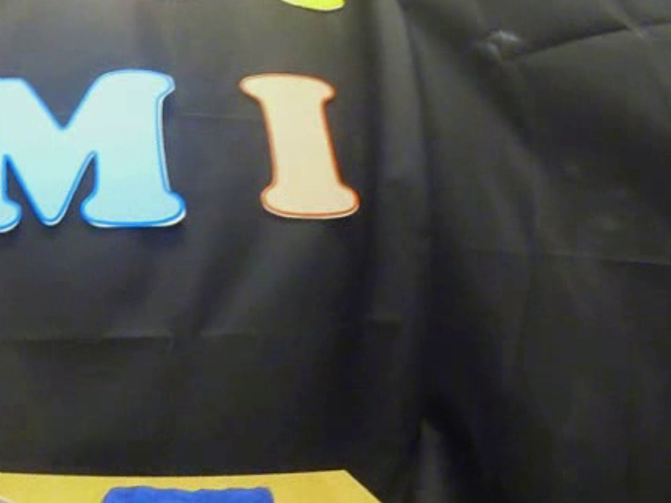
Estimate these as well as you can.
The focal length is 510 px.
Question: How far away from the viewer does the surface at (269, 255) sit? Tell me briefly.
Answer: 28.7 inches from the camera.

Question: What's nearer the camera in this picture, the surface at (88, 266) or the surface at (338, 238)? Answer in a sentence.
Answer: The surface at (88, 266) is closer.

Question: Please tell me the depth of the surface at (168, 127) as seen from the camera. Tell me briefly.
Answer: Around 27.0 inches.

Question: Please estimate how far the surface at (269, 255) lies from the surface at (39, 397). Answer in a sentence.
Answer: It's about 15.5 inches.

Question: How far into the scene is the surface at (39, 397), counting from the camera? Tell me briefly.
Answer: Estimated at 22.0 inches.

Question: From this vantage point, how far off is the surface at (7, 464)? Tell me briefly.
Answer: 20.6 inches or so.

